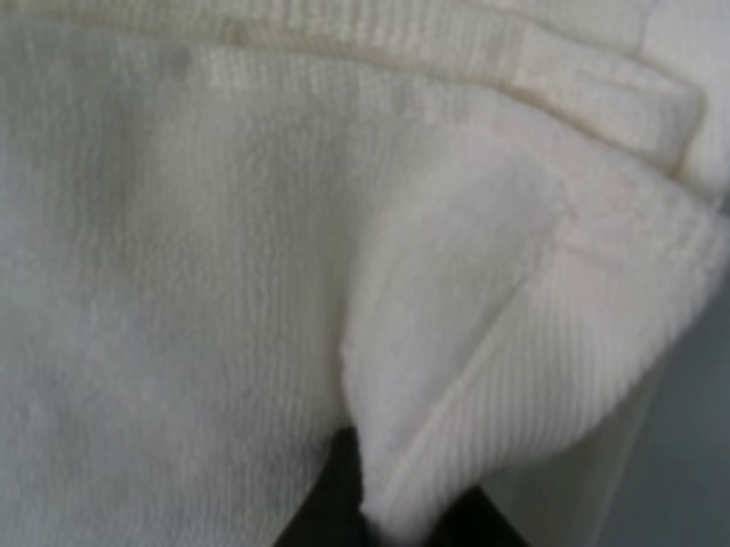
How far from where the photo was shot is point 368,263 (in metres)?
0.11

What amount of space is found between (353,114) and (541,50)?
3.0 cm

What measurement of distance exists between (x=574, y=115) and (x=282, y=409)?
64mm

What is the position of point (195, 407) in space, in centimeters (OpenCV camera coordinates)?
(-2.7, 2.0, 10.8)

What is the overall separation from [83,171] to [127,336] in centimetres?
2.5

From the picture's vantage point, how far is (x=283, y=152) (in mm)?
104

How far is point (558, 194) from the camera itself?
10.4cm

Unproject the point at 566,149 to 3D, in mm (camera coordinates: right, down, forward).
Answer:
(30, -19, 104)

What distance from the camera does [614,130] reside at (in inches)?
4.06

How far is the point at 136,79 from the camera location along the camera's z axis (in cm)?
10.1

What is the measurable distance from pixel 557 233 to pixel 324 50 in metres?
0.04

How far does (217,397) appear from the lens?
0.355 feet

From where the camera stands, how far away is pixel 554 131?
104mm

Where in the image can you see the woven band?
[457,52]

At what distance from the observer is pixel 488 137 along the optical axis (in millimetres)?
106
